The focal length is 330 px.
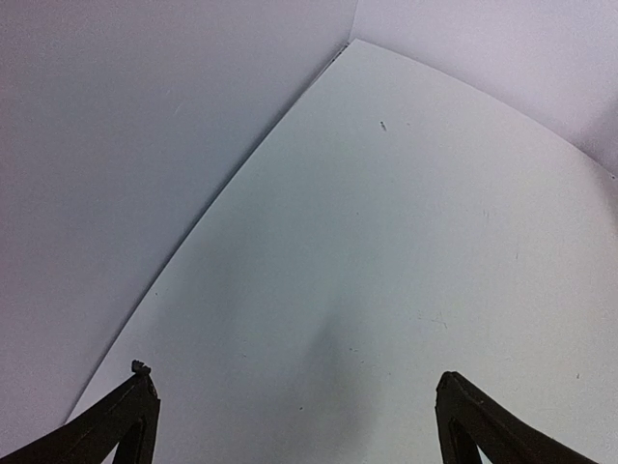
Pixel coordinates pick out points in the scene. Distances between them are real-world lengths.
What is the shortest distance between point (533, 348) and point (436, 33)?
1.388 feet

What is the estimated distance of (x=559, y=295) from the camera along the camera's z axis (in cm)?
23.4

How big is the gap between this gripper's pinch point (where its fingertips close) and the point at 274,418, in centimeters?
9.6

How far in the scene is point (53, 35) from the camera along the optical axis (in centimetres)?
7.9

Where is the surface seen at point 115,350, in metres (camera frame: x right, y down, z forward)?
(-0.117, 0.078, 0.176)

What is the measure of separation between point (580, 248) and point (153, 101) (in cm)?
41.0

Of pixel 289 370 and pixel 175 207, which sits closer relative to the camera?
pixel 289 370

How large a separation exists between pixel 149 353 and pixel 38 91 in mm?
158

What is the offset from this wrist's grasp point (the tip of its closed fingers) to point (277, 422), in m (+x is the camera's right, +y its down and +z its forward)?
(-0.013, 0.060, 0.074)

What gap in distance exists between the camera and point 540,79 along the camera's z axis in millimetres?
364

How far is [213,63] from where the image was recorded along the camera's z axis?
18.1cm

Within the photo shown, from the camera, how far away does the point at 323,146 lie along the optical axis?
29.4cm

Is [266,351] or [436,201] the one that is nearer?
[266,351]

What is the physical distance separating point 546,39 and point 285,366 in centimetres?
51.0

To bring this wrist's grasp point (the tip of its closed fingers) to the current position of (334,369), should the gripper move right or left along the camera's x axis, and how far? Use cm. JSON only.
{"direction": "right", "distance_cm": 2.1}

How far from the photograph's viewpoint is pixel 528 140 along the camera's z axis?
14.18 inches

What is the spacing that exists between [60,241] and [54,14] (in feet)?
0.314

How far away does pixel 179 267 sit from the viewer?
0.700 feet

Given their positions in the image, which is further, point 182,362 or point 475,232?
point 475,232

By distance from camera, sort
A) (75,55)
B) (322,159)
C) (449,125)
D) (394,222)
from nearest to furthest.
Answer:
(75,55), (394,222), (322,159), (449,125)

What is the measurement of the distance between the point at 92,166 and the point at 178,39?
0.077 m

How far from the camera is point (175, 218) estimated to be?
214 millimetres

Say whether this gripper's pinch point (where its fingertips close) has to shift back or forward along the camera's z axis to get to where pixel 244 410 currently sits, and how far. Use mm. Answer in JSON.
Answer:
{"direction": "forward", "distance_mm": 75}

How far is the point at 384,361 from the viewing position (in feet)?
0.635

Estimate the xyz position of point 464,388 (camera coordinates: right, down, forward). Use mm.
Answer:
(47, 46, 78)

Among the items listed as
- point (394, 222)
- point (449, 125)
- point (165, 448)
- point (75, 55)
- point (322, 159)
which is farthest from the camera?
point (449, 125)

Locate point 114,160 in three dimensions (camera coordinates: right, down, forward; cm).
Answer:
(-8.9, -3.1, 13.9)
